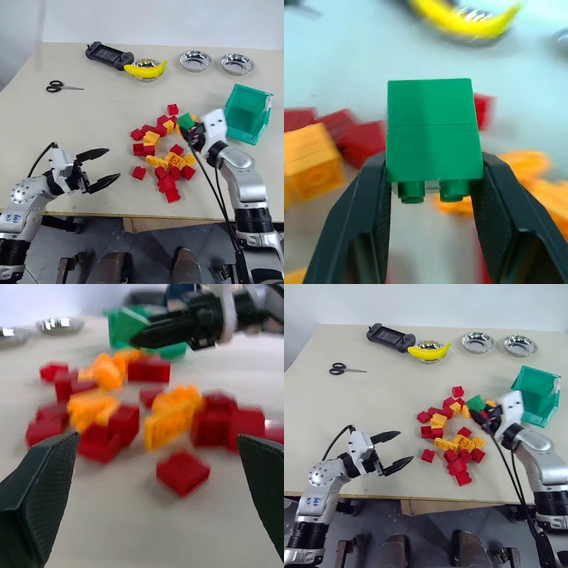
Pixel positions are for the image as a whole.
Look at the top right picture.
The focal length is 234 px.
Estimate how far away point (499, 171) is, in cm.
7.5
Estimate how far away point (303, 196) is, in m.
0.160
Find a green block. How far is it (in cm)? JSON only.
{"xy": [432, 130], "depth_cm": 8.5}
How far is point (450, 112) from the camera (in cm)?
8.8
